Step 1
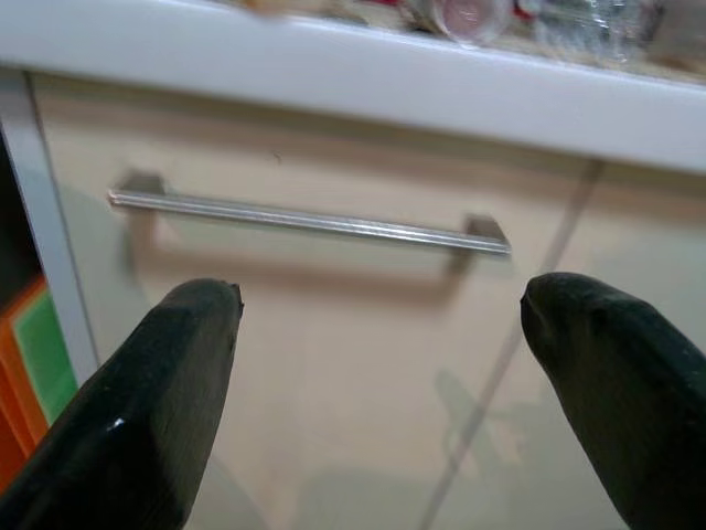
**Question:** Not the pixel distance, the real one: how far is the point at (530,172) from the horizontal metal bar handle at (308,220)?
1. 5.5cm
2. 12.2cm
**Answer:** 2.

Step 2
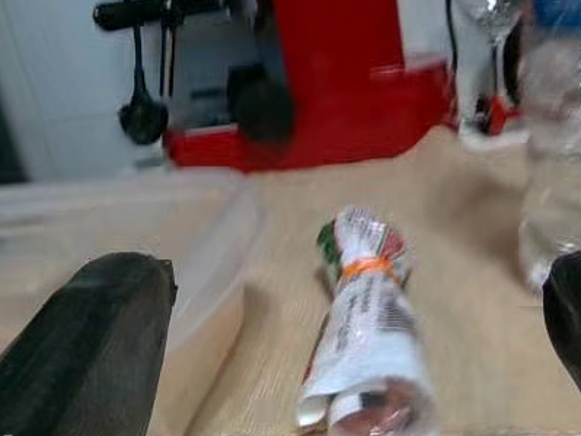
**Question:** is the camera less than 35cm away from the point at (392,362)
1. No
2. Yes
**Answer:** 2.

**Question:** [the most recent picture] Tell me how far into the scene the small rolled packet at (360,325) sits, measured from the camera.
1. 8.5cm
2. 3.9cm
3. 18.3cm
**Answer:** 3.

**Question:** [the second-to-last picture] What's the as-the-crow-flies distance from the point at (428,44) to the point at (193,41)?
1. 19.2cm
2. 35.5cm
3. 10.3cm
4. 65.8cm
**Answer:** 3.

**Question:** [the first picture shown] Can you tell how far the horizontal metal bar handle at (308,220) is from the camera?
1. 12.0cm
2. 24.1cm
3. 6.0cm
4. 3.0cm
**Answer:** 2.

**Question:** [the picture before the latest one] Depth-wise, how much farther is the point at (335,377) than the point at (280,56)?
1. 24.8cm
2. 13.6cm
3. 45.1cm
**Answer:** 2.

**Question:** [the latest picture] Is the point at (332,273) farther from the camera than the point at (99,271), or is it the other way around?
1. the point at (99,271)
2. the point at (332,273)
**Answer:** 2.

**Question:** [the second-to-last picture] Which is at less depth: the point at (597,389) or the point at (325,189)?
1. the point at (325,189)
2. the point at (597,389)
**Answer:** 2.

